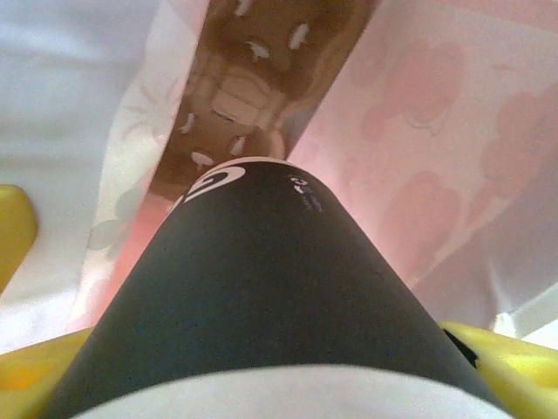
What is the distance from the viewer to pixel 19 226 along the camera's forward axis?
0.254 feet

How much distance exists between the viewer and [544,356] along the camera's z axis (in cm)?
6.9

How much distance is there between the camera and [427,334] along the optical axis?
0.060 metres

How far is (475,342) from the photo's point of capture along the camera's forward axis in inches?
2.97

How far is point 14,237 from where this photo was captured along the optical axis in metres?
0.075

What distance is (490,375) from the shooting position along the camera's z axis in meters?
0.066

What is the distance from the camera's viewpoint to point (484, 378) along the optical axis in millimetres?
67

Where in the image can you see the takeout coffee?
[261, 297]
